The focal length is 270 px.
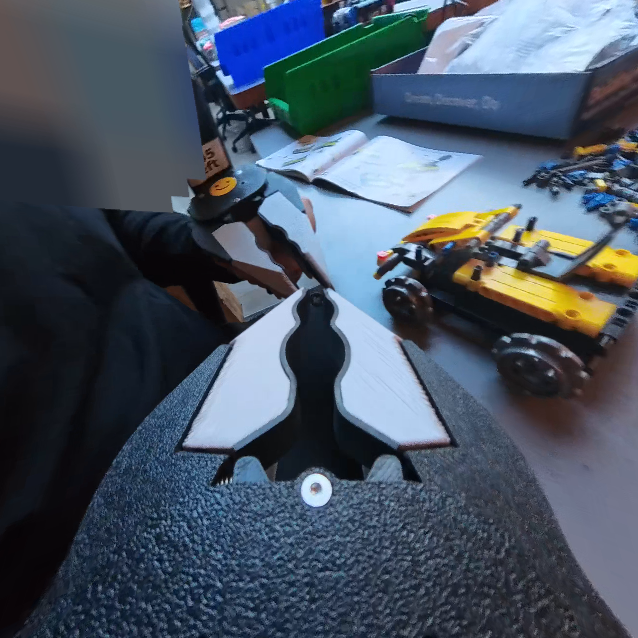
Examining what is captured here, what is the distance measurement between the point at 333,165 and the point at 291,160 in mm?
113

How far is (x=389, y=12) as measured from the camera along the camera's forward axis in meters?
0.725

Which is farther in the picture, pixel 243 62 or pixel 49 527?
pixel 243 62

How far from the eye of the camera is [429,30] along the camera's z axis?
0.560 metres

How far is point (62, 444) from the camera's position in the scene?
15.2 cm

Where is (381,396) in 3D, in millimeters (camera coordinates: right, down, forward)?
(18, 22, 76)

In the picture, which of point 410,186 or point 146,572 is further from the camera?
point 410,186

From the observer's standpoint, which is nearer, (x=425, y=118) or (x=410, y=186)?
(x=410, y=186)

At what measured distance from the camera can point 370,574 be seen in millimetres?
41

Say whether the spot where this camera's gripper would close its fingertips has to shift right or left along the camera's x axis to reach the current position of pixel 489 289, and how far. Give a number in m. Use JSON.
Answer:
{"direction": "right", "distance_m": 0.100}

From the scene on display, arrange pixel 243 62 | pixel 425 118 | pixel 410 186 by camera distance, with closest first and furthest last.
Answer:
pixel 410 186
pixel 425 118
pixel 243 62

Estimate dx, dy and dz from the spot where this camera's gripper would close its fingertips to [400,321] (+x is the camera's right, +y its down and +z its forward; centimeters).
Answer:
(6.3, 1.6, 5.0)

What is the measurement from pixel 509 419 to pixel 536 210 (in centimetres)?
19.7

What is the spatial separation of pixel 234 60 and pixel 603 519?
3.254 feet

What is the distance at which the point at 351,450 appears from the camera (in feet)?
0.245

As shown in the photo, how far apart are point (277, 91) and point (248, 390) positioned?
0.784 meters

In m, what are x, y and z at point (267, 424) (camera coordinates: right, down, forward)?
(-0.013, 0.027, 0.068)

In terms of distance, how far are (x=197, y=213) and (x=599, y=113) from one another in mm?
406

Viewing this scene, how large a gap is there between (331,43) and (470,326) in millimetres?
764

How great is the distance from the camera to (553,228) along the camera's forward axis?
220mm

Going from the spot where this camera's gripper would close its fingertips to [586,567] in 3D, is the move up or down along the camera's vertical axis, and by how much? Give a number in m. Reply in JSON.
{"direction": "down", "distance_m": 0.113}

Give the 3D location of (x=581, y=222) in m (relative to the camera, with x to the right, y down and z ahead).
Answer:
(0.211, -0.077, 0.215)

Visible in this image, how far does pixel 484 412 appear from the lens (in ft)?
0.238

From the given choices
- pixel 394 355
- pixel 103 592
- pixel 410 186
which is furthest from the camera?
pixel 410 186

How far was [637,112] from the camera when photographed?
28.5 centimetres

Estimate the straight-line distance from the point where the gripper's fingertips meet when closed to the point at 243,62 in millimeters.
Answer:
858

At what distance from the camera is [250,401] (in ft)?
0.243
